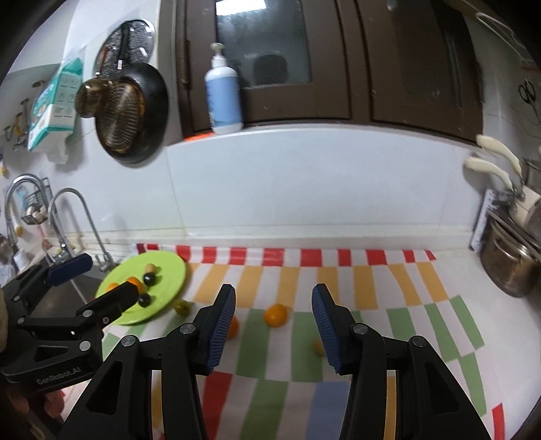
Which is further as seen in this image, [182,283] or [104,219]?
[104,219]

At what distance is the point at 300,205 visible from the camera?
389 millimetres

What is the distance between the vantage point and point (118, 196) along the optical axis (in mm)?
420

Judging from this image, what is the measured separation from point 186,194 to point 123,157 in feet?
0.56

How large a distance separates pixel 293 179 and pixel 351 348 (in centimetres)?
33.0

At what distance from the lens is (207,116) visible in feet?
1.24

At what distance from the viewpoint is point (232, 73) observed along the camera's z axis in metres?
0.29

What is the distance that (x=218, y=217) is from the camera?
1.382 ft

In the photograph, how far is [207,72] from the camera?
1.071 ft

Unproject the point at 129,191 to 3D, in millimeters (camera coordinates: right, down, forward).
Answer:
(-350, -100, 410)

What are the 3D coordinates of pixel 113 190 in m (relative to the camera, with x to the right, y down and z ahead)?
(-0.415, -0.110, 0.413)

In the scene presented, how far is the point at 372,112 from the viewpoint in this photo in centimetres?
33.7

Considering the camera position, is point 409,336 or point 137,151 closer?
point 409,336

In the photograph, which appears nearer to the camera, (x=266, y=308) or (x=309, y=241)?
(x=266, y=308)

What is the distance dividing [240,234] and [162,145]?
9.82 inches

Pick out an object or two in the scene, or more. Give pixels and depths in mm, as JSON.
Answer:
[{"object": "orange fruit", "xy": [276, 315], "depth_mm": 270}]

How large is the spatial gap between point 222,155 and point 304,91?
0.21m

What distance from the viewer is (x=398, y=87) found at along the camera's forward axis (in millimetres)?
295
